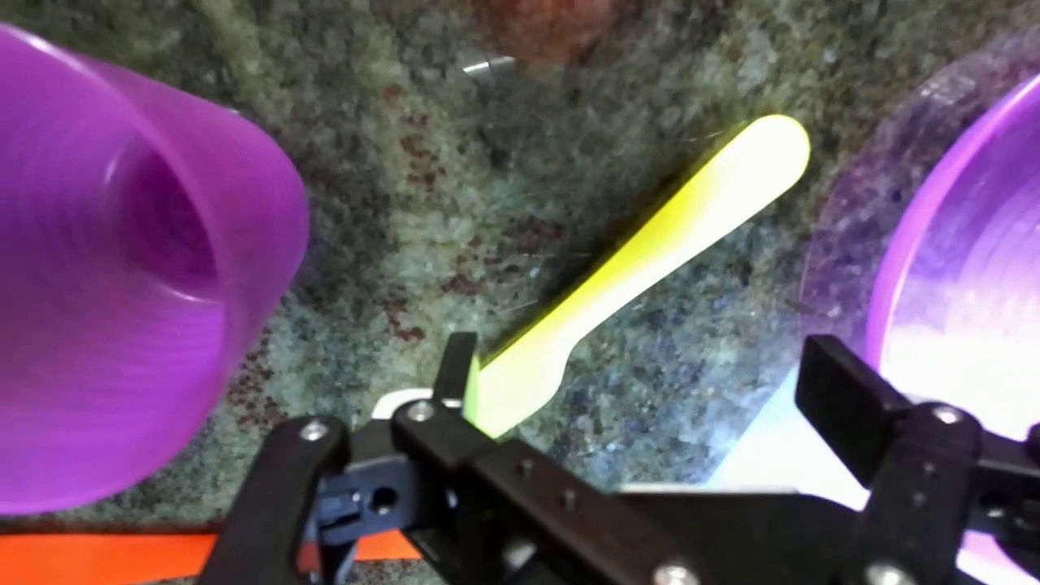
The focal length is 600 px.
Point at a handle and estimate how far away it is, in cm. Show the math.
Pixel: (752, 171)
Edge pixels: (565, 338), (802, 126)
Size in pixels = √((802 - 565)² + (338 - 126)²) = 318 px
Actual size ≈ 9.2 cm
Distance = focal length × actual size / size in pixels = 600 × 9.2 / 318 = 17.4 cm
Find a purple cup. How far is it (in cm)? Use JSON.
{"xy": [153, 201], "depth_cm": 16.5}
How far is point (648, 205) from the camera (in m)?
0.18
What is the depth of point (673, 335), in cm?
19.0
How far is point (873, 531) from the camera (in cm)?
7.6
